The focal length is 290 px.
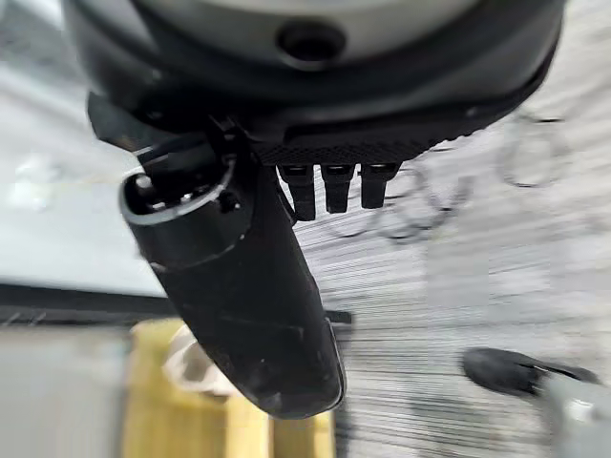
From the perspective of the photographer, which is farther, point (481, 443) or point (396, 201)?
point (396, 201)

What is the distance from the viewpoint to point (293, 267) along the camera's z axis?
7.5cm

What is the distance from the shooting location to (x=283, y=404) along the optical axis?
0.307 feet

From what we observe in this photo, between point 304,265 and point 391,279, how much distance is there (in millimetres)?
602

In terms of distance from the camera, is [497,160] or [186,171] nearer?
[186,171]

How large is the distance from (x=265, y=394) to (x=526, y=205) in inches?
25.54

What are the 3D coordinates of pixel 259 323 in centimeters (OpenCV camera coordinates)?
(-1.1, 2.2, 7.4)

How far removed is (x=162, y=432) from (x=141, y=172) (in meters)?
0.576

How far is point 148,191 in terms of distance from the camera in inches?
2.41

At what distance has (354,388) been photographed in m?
0.630

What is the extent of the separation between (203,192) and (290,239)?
0.086 ft

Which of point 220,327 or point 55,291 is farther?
point 55,291

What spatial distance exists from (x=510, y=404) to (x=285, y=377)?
594 mm

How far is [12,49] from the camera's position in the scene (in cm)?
89.8

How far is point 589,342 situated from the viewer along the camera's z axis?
0.457 metres

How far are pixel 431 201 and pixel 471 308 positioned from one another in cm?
23.7

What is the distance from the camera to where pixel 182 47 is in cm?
4.2

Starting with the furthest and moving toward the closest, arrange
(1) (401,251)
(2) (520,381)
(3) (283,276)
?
(1) (401,251) → (2) (520,381) → (3) (283,276)

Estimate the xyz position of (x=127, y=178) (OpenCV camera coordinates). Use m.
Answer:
(-0.037, -0.013, 0.061)

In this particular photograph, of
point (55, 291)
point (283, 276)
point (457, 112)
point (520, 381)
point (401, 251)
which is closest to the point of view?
point (457, 112)

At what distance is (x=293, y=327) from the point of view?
7.8 centimetres

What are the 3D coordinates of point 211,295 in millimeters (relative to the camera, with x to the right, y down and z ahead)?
(-21, 13, 67)

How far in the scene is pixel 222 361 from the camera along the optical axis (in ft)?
0.265
